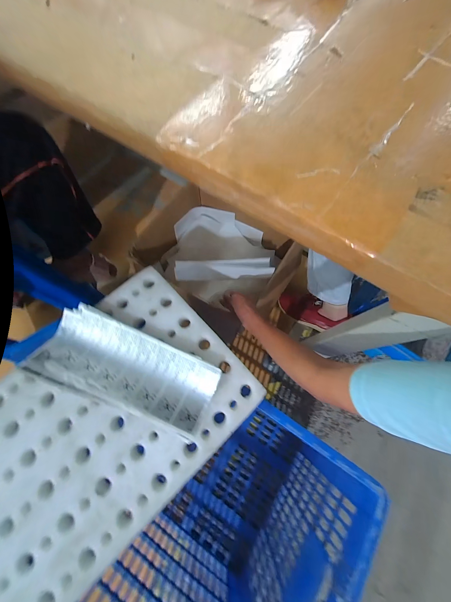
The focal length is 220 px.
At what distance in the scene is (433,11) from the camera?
0.800 ft

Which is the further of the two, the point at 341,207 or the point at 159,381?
the point at 159,381

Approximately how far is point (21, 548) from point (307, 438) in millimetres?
492

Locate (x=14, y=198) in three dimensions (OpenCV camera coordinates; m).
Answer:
(-0.436, -0.212, 0.460)

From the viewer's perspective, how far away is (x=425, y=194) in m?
0.157

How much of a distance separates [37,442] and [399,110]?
2.156ft

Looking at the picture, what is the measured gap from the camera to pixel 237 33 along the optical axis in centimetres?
22.5

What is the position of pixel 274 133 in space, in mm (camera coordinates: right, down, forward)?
(38, -131, 174)

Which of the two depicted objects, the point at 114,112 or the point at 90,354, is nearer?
the point at 114,112

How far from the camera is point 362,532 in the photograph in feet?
1.309

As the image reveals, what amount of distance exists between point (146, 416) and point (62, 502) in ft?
0.584

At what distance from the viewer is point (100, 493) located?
36.4 cm

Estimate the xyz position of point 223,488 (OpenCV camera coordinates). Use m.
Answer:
(-0.007, 0.620, 0.740)

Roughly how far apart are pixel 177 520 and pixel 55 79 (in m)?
1.004

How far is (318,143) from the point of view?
0.172m

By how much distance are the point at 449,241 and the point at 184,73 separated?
24.8cm

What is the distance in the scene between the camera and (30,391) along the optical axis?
1.370ft

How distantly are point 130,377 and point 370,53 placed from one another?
0.537 metres

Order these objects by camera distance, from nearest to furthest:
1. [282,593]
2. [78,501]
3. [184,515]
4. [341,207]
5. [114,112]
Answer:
[341,207] < [114,112] < [78,501] < [282,593] < [184,515]

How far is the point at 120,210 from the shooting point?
1.157 metres

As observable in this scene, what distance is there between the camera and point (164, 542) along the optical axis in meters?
0.607

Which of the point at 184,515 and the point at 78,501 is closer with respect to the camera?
the point at 78,501

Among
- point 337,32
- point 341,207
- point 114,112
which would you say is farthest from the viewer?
point 337,32
